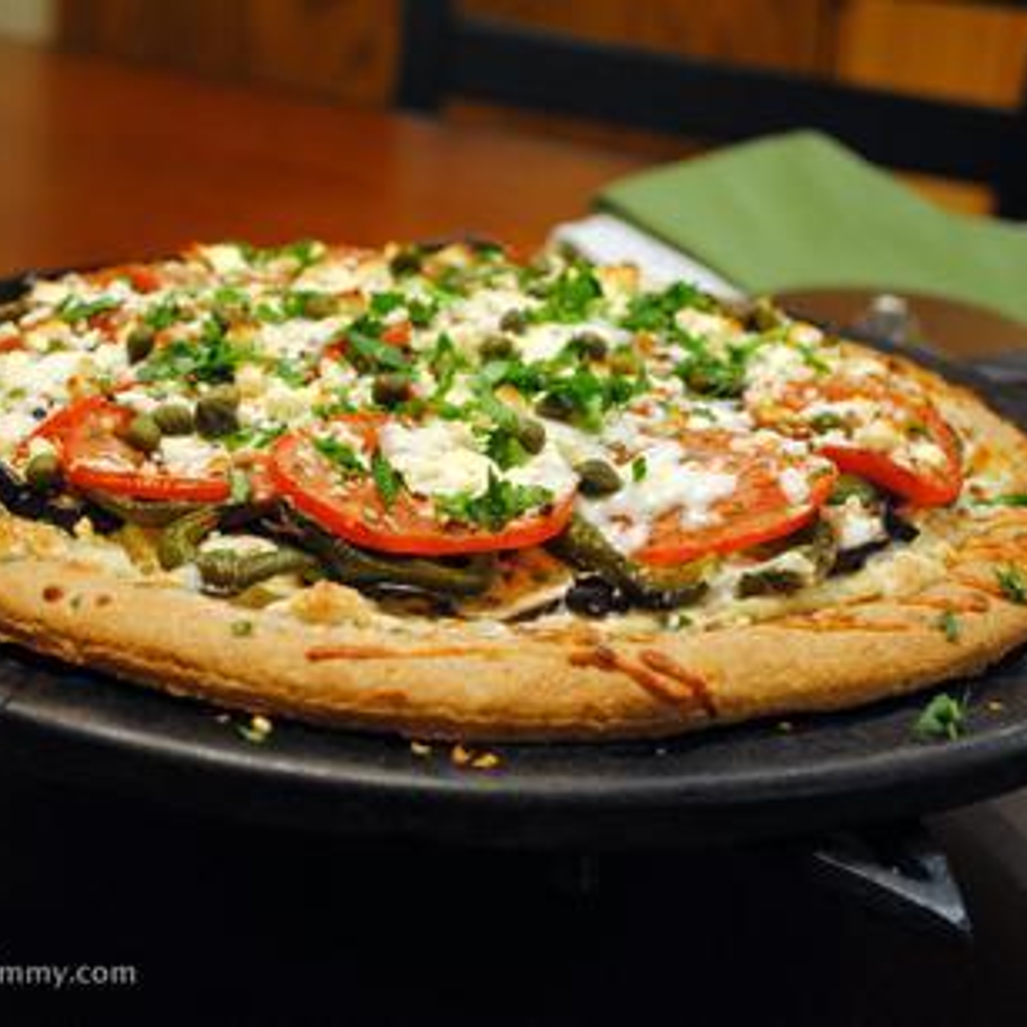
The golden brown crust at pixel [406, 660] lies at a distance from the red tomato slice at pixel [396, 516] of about 6.4 cm.
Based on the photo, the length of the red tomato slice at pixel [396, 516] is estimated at 6.4 cm.
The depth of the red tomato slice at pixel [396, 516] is 65.4 cm.
